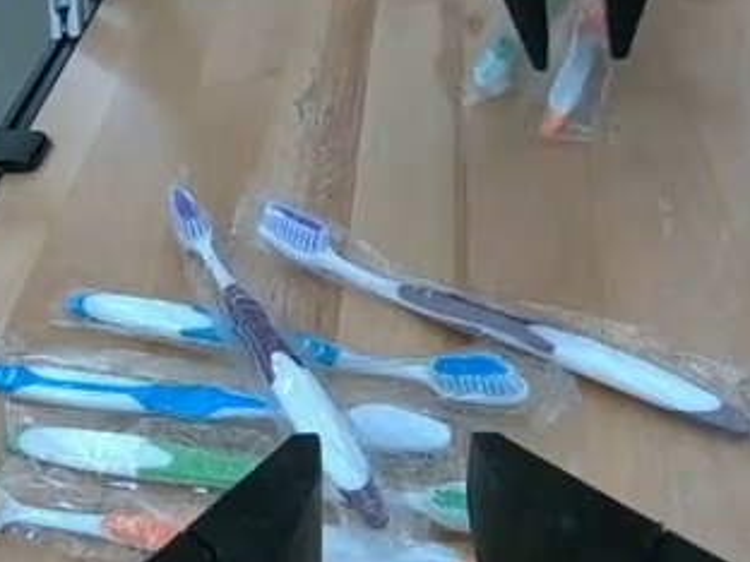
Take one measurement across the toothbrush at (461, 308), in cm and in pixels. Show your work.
Real size ≈ 18.5 cm
Edge pixels: (261, 221), (748, 433)
Apparent size = sqrt((748 - 261)^2 + (433 - 221)^2) = 531 px
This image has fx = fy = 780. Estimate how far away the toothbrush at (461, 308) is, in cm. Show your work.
Depth = focal length * real size / apparent size = 780 * 18.5 / 531 = 27.2 cm
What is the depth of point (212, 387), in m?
0.263
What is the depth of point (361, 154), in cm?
34.5
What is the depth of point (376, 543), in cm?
21.7
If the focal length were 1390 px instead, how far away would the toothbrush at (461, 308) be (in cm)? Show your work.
Depth = focal length * real size / apparent size = 1390 * 18.5 / 531 = 48.4 cm
